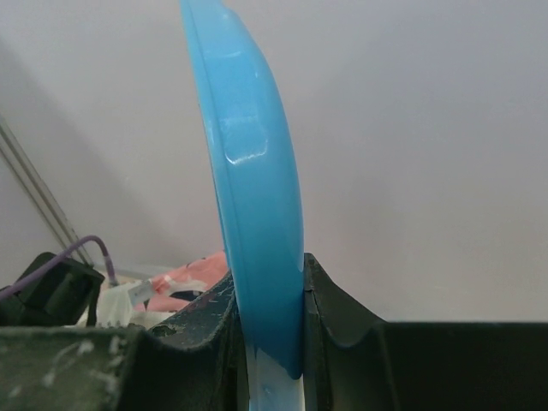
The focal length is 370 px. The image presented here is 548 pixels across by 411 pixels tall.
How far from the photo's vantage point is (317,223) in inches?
23.79

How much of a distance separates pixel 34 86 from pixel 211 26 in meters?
0.718

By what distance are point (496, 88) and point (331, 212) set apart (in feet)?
0.913

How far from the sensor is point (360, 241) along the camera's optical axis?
0.591 m

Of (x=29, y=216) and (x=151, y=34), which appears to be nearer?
(x=151, y=34)

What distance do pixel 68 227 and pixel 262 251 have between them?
0.934m

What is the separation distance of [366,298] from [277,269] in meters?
0.609

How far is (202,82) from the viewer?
89mm

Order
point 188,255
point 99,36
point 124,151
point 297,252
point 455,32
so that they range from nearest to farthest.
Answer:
1. point 297,252
2. point 455,32
3. point 99,36
4. point 124,151
5. point 188,255

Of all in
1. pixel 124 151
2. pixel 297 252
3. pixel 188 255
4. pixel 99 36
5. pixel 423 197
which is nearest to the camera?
pixel 297 252

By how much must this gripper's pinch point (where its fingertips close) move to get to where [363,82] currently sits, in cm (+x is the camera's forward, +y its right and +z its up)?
(29.8, 10.7, 17.1)

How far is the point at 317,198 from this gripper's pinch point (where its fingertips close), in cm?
43.1

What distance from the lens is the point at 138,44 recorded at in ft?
1.774

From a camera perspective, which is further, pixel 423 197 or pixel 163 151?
pixel 163 151

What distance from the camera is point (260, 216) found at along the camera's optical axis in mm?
88

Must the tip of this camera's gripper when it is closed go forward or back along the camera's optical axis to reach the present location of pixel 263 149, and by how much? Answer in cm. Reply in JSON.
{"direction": "back", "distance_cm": 6.2}

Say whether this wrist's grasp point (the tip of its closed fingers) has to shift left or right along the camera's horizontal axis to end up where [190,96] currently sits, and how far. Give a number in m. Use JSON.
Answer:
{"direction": "left", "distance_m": 0.127}

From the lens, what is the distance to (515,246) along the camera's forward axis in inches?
19.28

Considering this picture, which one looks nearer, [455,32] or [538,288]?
[455,32]

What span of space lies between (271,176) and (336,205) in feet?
1.610

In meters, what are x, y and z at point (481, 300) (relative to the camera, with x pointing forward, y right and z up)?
(0.563, 0.327, -0.150)

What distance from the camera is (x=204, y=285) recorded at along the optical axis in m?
0.693

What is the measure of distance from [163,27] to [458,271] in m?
0.552

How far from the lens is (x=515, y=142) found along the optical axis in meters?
0.416

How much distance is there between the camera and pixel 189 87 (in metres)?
0.551

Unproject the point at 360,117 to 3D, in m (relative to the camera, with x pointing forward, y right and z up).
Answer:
(0.474, 0.112, 0.113)

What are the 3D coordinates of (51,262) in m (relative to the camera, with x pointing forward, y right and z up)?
(0.384, -0.226, -0.058)
